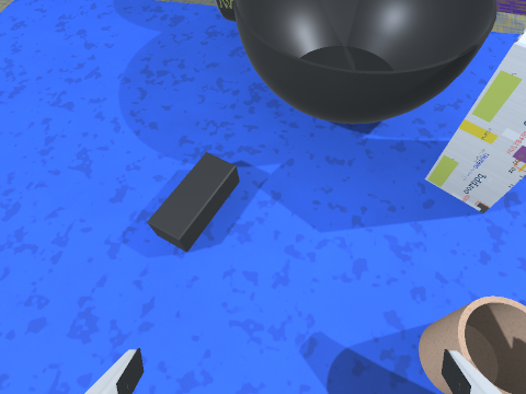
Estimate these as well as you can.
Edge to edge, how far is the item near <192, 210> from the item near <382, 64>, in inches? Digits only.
2.0
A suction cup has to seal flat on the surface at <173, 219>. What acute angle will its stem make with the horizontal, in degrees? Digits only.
90
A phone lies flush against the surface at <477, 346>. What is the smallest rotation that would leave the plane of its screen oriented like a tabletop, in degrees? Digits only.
0
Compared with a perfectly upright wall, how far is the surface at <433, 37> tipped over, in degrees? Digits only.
32
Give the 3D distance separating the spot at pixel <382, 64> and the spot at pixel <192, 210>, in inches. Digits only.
7.4
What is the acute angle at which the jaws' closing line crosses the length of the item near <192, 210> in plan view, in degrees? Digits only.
61
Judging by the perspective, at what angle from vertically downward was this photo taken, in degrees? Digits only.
31
